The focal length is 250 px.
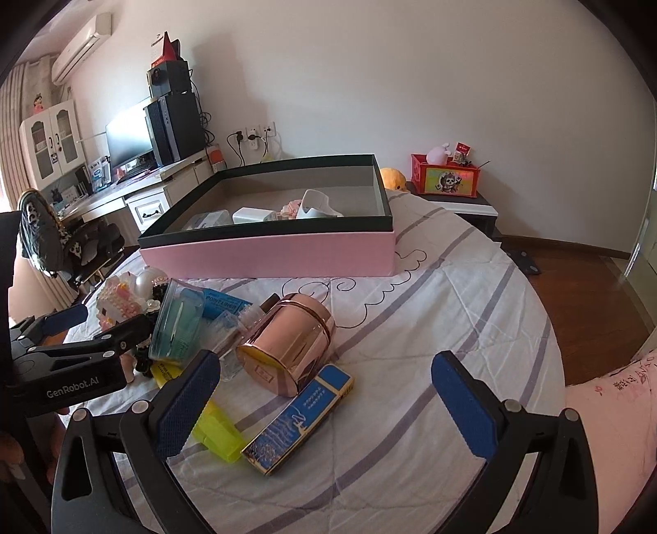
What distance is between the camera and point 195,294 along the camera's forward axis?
0.180 metres

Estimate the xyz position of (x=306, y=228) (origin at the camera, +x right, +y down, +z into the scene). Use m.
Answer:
(-0.015, -0.044, 0.207)

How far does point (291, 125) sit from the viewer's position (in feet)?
3.840

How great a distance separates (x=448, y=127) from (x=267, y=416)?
57.98 inches

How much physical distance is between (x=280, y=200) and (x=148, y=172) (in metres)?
1.152

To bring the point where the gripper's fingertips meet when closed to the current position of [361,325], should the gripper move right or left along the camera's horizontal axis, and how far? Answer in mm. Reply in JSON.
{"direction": "right", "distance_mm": 27}

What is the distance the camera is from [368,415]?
0.434 ft

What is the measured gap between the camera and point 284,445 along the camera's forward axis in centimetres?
11.4

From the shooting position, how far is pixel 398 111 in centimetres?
105.6

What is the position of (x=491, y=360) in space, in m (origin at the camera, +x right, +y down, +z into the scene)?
(0.117, 0.055, 0.143)

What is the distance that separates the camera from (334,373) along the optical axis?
146mm

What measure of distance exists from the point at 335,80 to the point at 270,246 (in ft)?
4.121

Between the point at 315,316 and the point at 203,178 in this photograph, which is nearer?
the point at 315,316

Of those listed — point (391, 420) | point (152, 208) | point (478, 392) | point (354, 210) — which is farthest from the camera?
point (152, 208)

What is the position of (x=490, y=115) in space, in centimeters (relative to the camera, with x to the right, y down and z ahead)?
(92.6, -92.0, 94.1)

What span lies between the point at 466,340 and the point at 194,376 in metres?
0.172

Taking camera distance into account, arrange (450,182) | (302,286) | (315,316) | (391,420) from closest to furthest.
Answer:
(391,420)
(315,316)
(302,286)
(450,182)

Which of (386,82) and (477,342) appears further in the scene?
(386,82)

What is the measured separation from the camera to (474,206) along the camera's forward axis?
3.319 feet

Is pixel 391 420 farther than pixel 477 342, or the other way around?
pixel 477 342

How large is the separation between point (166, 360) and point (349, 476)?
142mm

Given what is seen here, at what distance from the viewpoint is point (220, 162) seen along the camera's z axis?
1.235 m

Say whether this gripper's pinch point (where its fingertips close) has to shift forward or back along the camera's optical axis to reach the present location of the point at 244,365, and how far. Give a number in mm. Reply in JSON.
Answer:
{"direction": "forward", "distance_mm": 20}

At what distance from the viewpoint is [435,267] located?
8.89 inches

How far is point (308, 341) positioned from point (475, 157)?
151.0 cm

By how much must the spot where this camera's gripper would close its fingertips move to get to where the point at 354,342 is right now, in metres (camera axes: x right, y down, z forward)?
(0.021, 0.007, 0.046)

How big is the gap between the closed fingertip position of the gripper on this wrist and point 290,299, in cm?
4.8
